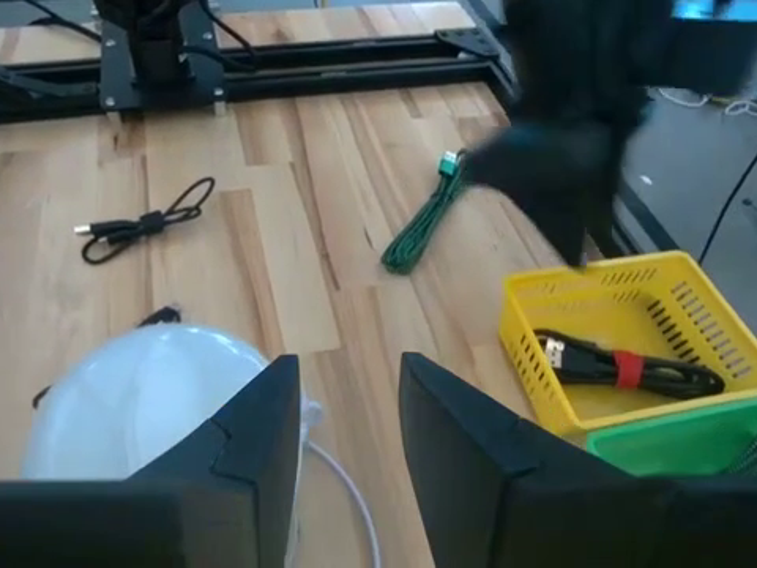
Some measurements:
**How far must the jaws travel forward to reach the level of the yellow basket at pixel <641, 305>? [centimetres] Write numbers in words.**
twenty-eight centimetres

**What translation of the gripper, in its own frame, lands the fingertips on the green basket at pixel <689, 442>? [centimetres] Write numbers in words.**
right: twenty-four centimetres, down: sixteen centimetres and forward: eighteen centimetres

**Relative to the TCP, is the yellow basket at pixel <641, 305> off to the right?**
yes

